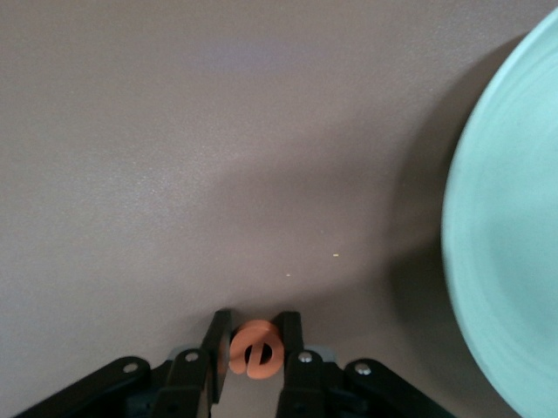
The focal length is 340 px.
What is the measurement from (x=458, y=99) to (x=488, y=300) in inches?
3.38

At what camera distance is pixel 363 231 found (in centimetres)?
15.2

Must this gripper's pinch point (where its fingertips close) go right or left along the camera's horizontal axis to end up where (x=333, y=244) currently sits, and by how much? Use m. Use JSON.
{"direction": "right", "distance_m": 0.034}

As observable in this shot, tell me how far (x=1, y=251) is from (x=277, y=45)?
0.524ft

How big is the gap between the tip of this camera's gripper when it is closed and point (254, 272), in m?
0.03

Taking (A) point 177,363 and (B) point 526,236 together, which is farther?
(B) point 526,236

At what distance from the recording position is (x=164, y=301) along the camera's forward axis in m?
0.16

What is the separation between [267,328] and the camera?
149 millimetres

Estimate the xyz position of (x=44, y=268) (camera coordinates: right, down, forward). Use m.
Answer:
(-0.112, 0.028, 0.158)

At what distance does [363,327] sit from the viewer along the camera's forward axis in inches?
6.14

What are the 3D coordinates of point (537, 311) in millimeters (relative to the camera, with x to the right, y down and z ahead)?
(111, 44, 145)

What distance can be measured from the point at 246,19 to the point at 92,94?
2.99 inches

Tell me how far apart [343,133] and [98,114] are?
0.361ft

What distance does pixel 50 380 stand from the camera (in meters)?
0.16

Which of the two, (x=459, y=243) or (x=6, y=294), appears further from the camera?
(x=6, y=294)

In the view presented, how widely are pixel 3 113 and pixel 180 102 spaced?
0.08 meters

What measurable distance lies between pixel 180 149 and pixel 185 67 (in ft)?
0.12

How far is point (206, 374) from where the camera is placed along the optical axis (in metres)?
0.11

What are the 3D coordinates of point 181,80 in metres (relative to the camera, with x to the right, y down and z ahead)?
(-0.044, -0.057, 0.148)

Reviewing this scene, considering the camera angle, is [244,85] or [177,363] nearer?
[177,363]

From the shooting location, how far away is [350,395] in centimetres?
10.5

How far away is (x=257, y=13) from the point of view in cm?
14.5

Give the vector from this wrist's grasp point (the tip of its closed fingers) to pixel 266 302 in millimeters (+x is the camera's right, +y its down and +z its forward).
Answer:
(4, -17, -7)

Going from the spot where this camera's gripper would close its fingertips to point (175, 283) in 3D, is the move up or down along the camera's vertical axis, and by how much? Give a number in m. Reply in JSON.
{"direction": "up", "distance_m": 0.026}

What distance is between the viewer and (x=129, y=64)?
0.15 m
